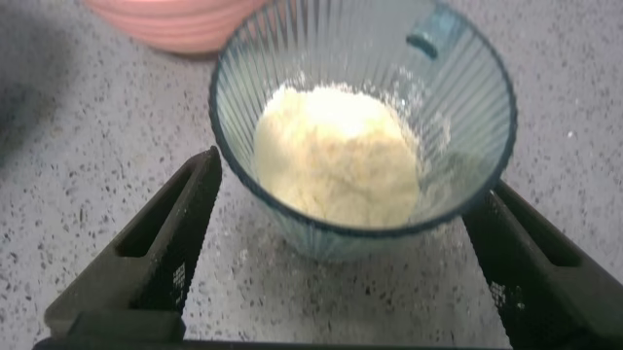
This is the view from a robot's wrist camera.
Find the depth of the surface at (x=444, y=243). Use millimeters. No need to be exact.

Estimated at 179 millimeters.

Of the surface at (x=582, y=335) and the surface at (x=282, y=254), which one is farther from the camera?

I think the surface at (x=282, y=254).

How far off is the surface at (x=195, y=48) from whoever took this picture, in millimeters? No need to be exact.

Looks like 193 millimeters.

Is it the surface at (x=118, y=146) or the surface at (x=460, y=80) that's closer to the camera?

Going with the surface at (x=460, y=80).

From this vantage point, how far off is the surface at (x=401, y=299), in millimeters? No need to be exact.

Depth: 168 millimeters.

